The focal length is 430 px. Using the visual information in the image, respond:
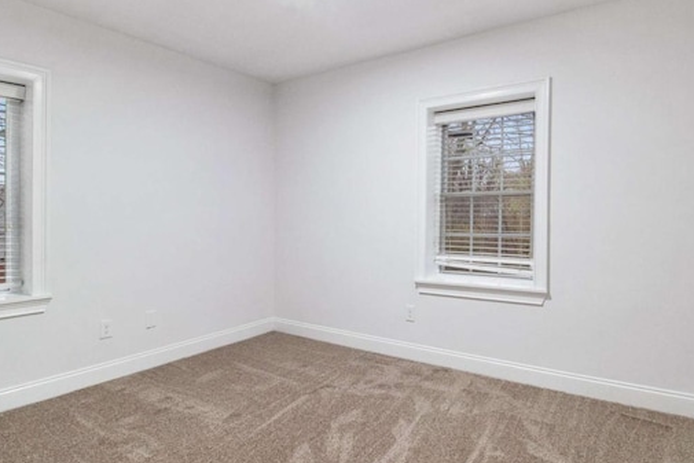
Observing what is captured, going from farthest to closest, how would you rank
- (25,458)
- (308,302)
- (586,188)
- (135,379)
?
(308,302), (135,379), (586,188), (25,458)

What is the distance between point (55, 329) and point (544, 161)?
11.6 ft

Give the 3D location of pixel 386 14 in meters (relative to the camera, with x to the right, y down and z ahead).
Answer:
(0.28, -1.49, 2.91)

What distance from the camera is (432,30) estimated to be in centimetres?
315

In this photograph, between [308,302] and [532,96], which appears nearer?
[532,96]

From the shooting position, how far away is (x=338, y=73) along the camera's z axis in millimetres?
4025

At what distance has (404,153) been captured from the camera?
3608 mm

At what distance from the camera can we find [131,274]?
3.47 metres

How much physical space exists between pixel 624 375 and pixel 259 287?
3.23 meters

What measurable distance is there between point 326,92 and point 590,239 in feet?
8.70

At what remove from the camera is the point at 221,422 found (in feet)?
8.52

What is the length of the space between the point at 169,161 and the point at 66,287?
1.21 metres

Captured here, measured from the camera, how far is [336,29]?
10.4ft

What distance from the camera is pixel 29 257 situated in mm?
3028

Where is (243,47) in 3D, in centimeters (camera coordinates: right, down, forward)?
(-83, -151, 356)

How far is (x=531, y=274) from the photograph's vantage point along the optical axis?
310 cm

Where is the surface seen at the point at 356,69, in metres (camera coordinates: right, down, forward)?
(0.10, -1.48, 3.89)

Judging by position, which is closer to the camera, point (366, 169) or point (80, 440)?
point (80, 440)

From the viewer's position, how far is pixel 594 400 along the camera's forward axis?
2.70 meters

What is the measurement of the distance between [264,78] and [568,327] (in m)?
3.55

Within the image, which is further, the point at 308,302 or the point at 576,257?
the point at 308,302

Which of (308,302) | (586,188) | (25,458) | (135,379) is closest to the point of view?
(25,458)

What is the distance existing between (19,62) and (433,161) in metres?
2.91
